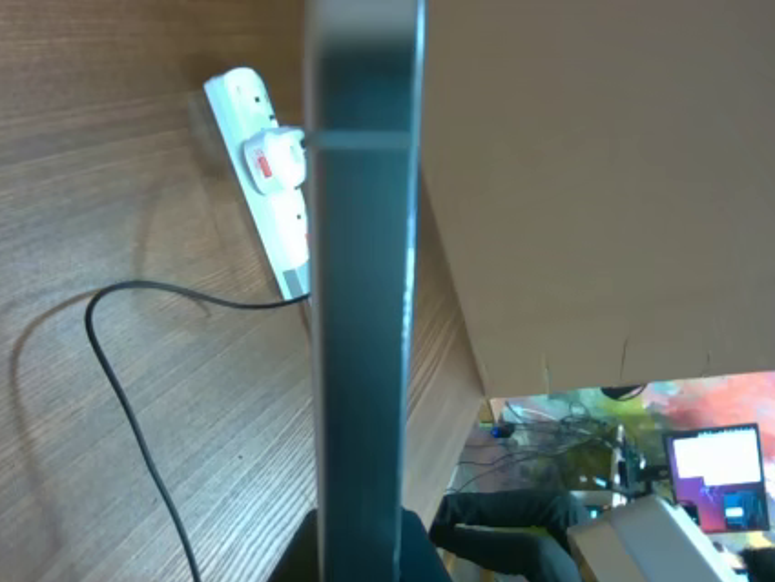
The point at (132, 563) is 0.0 centimetres above the table.
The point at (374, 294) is 30.9 centimetres above the table.
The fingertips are 28.2 centimetres off the table.
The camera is 33.4 centimetres above the table.
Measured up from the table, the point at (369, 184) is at 31.2 centimetres.
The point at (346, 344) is 30.6 centimetres above the table.
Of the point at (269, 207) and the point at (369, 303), the point at (269, 207) is lower.
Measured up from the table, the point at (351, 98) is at 31.2 centimetres.
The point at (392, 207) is 31.3 centimetres above the table.
